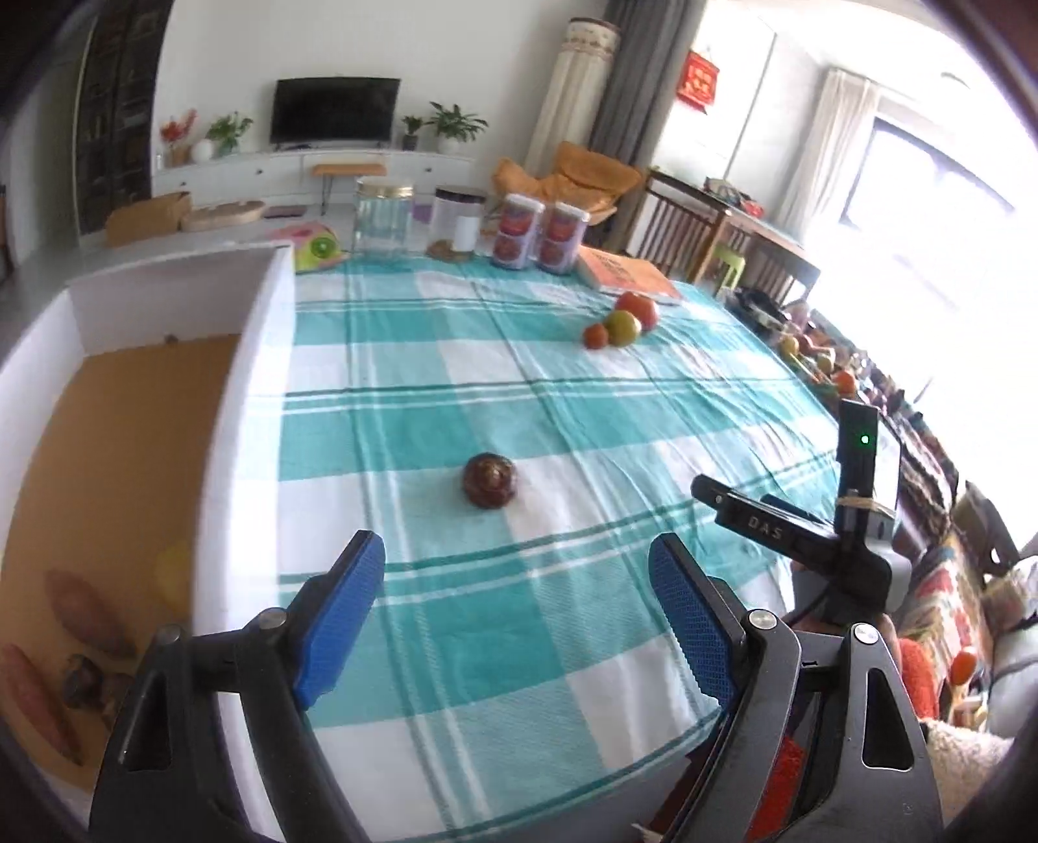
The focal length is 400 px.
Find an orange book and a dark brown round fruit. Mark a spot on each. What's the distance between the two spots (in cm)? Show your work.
Orange book: pixel (627, 273), depth ≈ 69.3 cm
Dark brown round fruit: pixel (490, 480), depth ≈ 28.4 cm
Difference across the image ≈ 40.2 cm
Depth difference = 69.3 - 28.4 = 40.9 cm
Total distance = √(difference across the image² + depth difference²) = √(40.2² + 40.9²) = 57.3 cm
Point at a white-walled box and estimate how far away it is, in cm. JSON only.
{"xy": [241, 403], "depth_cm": 17.5}
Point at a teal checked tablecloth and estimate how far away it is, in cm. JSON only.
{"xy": [584, 403], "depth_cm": 41.1}
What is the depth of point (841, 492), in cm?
16.9
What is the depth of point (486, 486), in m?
0.282
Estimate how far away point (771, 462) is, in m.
0.427
